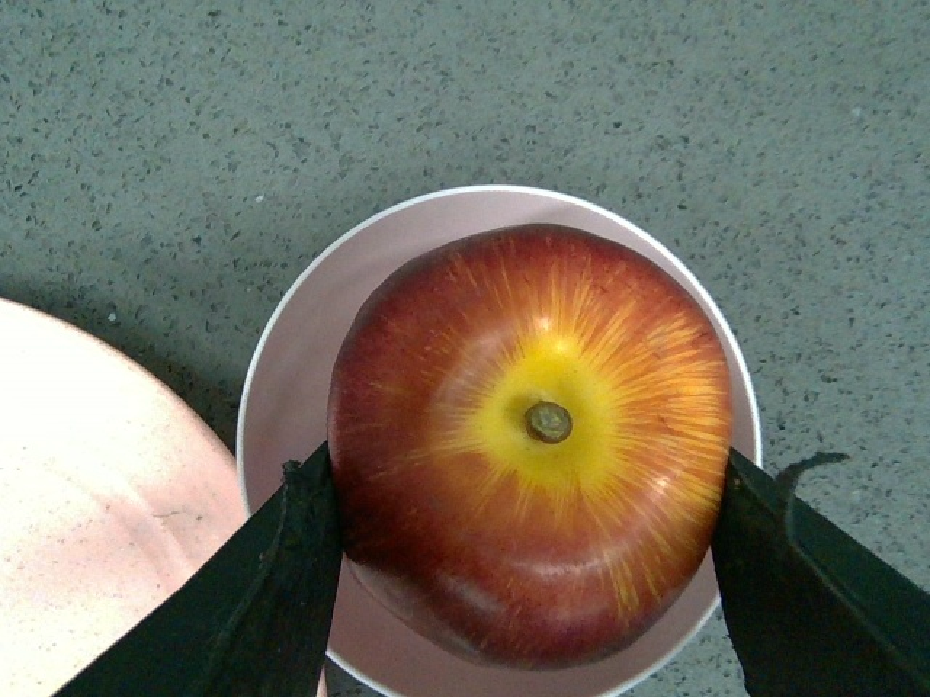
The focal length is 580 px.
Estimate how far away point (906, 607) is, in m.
0.06
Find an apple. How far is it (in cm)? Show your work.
Pixel: (531, 417)
Opposite edges: (498, 665), (553, 225)
Apparent span = sqrt((553 - 498)^2 + (665 - 225)^2) = 443 px
Real span: about 6.9 cm
Depth = focal length * real span / apparent span = 580 * 6.9 / 443 = 9.0 cm
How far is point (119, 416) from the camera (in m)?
0.14
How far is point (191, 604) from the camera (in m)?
0.06
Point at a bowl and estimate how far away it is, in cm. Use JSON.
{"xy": [282, 414], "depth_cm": 13.2}
